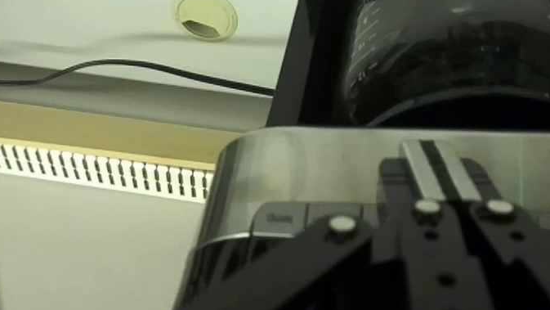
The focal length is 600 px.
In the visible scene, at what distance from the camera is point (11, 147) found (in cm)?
65.4

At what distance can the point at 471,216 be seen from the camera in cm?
12.7

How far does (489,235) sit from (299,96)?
7.88 inches

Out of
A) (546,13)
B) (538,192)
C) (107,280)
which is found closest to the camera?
(538,192)

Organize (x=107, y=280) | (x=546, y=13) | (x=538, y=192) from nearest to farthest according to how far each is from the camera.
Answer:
(x=538, y=192)
(x=546, y=13)
(x=107, y=280)

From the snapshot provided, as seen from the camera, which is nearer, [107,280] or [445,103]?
[445,103]

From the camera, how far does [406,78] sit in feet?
0.876

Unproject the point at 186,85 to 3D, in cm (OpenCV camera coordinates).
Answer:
(-10.7, -8.5, 73.6)

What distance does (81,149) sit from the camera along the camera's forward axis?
0.633 meters

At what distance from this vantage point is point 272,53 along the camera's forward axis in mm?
684

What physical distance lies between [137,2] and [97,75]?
0.425 feet

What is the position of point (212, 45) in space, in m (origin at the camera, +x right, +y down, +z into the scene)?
(-0.071, -0.127, 0.694)

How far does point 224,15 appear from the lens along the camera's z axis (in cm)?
65.9

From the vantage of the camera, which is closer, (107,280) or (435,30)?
(435,30)

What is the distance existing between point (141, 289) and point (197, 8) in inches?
11.80

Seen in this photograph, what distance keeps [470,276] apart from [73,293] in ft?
1.793

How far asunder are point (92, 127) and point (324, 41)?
15.03 inches

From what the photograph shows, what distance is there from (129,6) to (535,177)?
1.915ft

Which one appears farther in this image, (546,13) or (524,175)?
(546,13)

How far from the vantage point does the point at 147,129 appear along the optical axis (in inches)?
25.73

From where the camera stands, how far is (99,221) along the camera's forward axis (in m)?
0.639

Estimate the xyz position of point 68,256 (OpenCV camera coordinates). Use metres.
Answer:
(-0.202, 0.099, 0.614)

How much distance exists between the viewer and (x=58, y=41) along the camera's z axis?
2.431ft
